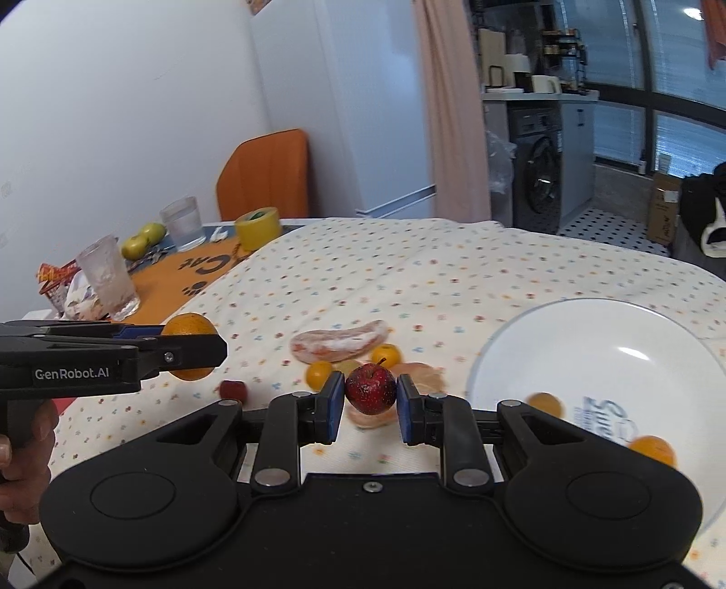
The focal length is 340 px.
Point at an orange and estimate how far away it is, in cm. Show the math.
Location: (386, 352)
Opposite edges: (373, 350), (401, 361)
Apparent size = √((401 − 373)² + (361 − 350)²) = 30 px
True size ≈ 2.3 cm
Depth = focal length × true size ÷ apparent size = 340 × 2.3 ÷ 30 = 26.1 cm
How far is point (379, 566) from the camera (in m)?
0.037
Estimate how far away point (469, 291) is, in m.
0.334
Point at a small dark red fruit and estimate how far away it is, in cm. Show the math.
Location: (369, 385)
Opposite edges: (351, 403), (391, 374)
Apparent size = √((391 − 351)² + (403 − 374)²) = 49 px
True size ≈ 1.9 cm
Depth = focal length × true size ÷ apparent size = 340 × 1.9 ÷ 49 = 13.2 cm
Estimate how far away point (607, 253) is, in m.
0.358
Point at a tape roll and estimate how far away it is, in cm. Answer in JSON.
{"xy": [255, 228], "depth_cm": 52.7}
